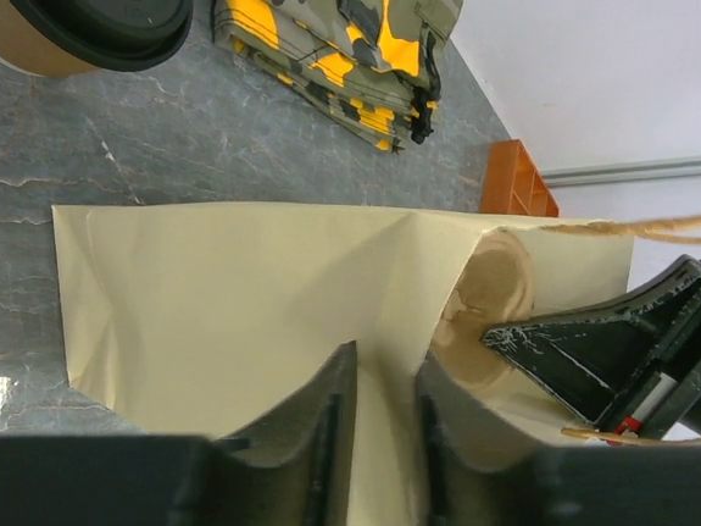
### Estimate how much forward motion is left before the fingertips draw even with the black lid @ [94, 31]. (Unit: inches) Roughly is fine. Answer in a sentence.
The black lid @ [94, 31] lies ahead of the gripper tips, along the gripper axis, by 5 inches.

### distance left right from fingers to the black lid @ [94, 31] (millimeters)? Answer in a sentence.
The side-to-side move that centers the gripper on the black lid @ [94, 31] is 124 millimeters left.

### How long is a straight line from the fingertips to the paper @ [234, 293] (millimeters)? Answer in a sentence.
From the end effector fingertips to the paper @ [234, 293] it is 68 millimeters.

